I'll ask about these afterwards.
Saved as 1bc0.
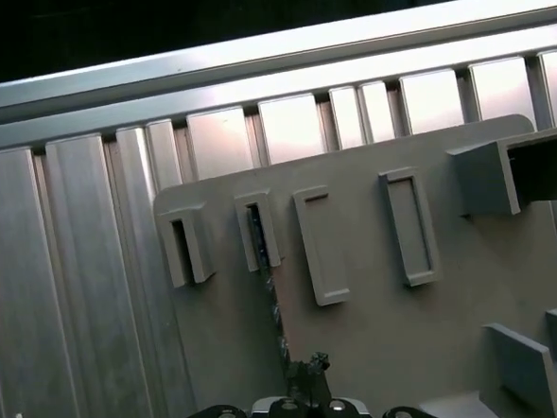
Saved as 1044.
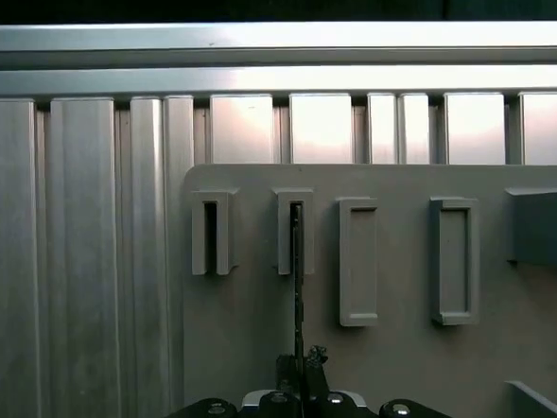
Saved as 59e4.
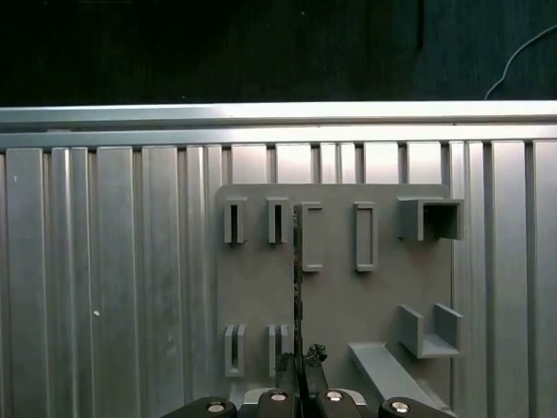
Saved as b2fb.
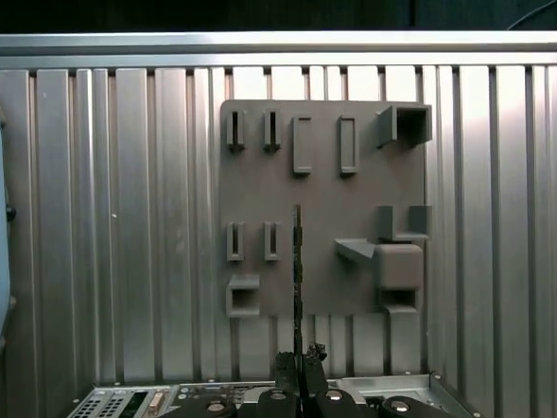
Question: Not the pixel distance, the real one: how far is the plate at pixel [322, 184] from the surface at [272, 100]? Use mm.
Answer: 98 mm

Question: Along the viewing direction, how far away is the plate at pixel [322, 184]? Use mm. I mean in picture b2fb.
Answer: 379 mm

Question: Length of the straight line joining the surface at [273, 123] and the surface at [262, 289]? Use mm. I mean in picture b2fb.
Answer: 166 mm

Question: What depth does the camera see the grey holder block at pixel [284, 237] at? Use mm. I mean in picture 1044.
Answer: 167 mm

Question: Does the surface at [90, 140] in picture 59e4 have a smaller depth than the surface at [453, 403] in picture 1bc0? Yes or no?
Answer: no

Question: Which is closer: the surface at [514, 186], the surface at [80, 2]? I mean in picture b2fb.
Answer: the surface at [514, 186]

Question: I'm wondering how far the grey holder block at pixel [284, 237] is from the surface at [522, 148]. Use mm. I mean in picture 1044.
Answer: 133 mm

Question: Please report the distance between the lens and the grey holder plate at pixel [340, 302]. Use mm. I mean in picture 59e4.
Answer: 329 mm

